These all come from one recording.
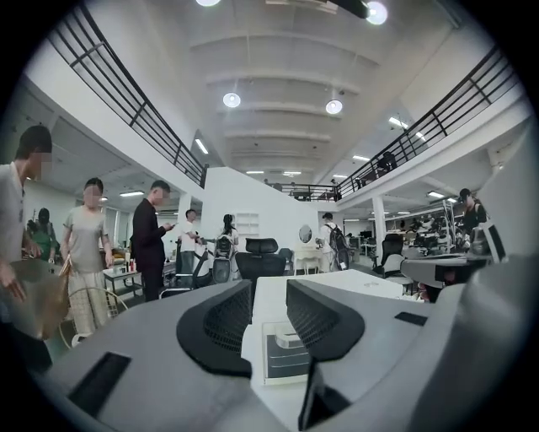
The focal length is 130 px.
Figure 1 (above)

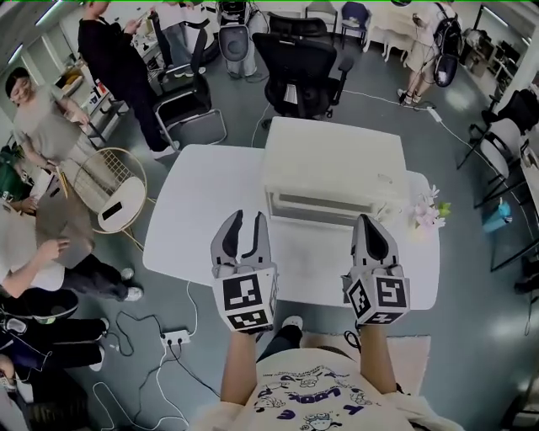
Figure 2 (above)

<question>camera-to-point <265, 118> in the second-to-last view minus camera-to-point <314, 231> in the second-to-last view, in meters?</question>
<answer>0.68</answer>
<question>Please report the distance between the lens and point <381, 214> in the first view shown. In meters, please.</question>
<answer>3.30</answer>
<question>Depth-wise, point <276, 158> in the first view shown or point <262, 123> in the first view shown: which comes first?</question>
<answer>point <262, 123> in the first view shown</answer>
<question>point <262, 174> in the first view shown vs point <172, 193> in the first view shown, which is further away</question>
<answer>point <262, 174> in the first view shown</answer>
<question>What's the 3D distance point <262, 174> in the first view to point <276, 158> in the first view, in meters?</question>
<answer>1.75</answer>
